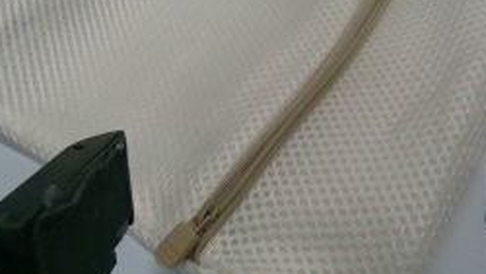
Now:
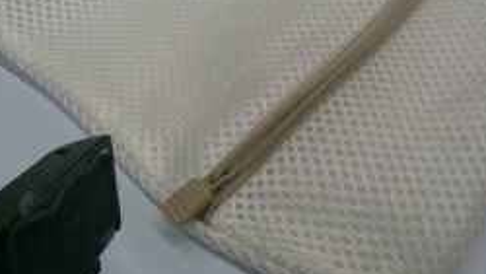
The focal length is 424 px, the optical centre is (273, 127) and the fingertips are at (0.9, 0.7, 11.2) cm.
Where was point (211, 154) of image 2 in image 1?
[194, 198]
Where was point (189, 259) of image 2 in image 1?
out of view
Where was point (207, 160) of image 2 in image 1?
[190, 204]
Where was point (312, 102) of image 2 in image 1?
[279, 138]
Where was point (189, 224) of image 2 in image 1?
[181, 265]
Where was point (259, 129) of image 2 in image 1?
[234, 170]
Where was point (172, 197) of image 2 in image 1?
[162, 242]
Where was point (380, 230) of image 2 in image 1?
[351, 247]
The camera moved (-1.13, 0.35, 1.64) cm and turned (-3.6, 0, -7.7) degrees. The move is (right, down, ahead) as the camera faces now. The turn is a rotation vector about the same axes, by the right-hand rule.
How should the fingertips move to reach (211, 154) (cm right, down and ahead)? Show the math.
Match in image 1: (194, 198)
Lens distortion: small
Without the rotation = (194, 198) rotated by (3.6, 0, 7.7) degrees = (188, 160)
Parallax in x = 188 - 211 = -23 px
Pixels from centre = 188 - 273 = -85 px
Depth = (focal length * move right - pixels from centre * move ahead) / parallax = (424 * (-1.13) - (-85) * 1.64) / (-23) = (-479.12 - (-139.4)) / (-23) = -339.72 / (-23) = 14.8 cm
Right of the camera = (x - centre x) * depth / focal length = (211 - 273) * 14.8 / 424 = -2.2 cm
Down from the camera = (y - centre y) * depth / focal length = (154 - 127) * 14.8 / 424 = 0.9 cm
Offset = (right, down, depth) - fingertips = (-2.2, 0.9, 14.8) - (0.9, 0.7, 11.2) = (-3.1, 0.2, 3.6) cm
Between the fingers? no
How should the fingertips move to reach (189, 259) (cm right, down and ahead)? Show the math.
Match in image 1: out of view, so can't triangulate
Depth ~ 13.7 cm
Right of the camera = (x - centre x) * depth / focal length = (189 - 273) * 13.7 / 424 = -2.7 cm
Down from the camera = (y - centre y) * depth / focal length = (259 - 127) * 13.7 / 424 = 4.3 cm
Offset = (right, down, depth) - fingertips = (-2.7, 4.3, 13.7) - (0.9, 0.7, 11.2) = (-3.6, 3.6, 2.5) cm
Between the fingers? no
